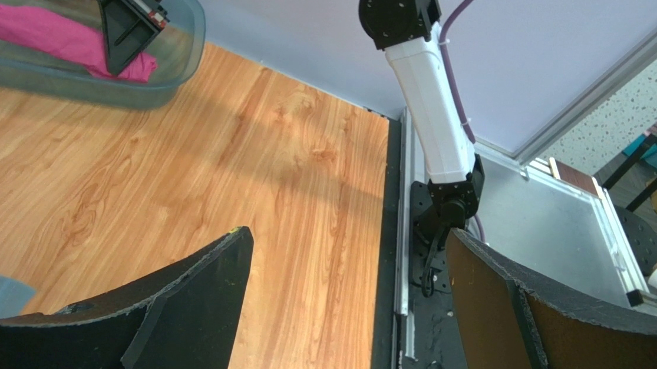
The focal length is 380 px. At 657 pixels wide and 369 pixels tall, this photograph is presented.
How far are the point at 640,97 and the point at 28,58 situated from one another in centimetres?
277.1

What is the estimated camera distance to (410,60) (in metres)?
0.42

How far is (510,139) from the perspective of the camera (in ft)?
2.71

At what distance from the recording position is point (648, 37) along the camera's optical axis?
0.63 m

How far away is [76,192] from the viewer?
0.46 metres

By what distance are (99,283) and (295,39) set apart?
52.2 centimetres

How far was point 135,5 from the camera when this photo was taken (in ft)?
1.50

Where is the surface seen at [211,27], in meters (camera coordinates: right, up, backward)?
(-0.217, 0.293, -0.731)

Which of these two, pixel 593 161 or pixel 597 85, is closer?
pixel 597 85

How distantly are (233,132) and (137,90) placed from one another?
0.14m

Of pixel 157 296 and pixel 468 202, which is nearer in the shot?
pixel 157 296

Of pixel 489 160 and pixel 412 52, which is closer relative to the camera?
pixel 412 52

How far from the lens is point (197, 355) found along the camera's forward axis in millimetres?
98

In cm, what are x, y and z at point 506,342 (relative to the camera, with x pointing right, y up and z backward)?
(4.3, -3.9, -9.0)

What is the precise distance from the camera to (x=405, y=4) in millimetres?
376

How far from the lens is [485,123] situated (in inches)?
31.78

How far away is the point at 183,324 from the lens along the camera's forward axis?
9.0 centimetres

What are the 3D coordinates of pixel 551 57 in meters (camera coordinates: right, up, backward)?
(0.414, 0.236, -0.684)

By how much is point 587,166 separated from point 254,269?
2.79m

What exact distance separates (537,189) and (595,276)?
0.685 ft

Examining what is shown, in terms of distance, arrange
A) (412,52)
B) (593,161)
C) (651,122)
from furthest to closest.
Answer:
(593,161)
(651,122)
(412,52)

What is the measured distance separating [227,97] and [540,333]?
0.62 meters

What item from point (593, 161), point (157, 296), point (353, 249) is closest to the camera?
point (157, 296)
